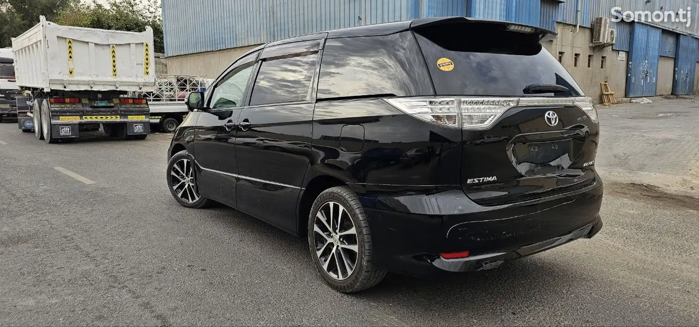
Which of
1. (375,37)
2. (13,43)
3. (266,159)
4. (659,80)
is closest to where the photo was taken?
(375,37)

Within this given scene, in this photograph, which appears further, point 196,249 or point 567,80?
point 196,249

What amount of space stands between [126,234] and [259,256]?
1496mm

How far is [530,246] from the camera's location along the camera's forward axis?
113 inches

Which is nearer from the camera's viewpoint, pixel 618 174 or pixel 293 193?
pixel 293 193

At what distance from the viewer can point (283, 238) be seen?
14.6ft

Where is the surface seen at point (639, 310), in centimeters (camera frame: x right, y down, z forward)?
(183, 93, 301)

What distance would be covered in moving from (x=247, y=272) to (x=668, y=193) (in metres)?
5.73

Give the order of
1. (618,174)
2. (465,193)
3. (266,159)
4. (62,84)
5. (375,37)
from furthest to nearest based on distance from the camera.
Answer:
(62,84) > (618,174) > (266,159) > (375,37) > (465,193)

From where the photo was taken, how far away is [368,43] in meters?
3.24

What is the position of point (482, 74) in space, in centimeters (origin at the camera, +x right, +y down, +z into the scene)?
(81, -54, 290)

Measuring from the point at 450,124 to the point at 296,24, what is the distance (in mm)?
17246

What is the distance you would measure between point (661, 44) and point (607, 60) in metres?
7.21

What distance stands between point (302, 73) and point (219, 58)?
70.3ft

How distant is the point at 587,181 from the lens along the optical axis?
3.24 m

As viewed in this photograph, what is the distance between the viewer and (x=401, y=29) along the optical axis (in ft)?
10.1

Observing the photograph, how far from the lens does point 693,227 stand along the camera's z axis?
15.9 ft

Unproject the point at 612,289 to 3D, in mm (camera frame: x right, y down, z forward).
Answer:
(1831, 877, 3318)

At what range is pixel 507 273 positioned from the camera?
3.61 meters

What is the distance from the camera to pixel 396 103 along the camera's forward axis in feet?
9.39

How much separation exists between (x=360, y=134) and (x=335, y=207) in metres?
0.57

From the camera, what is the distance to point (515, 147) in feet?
9.21

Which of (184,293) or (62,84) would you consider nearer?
(184,293)
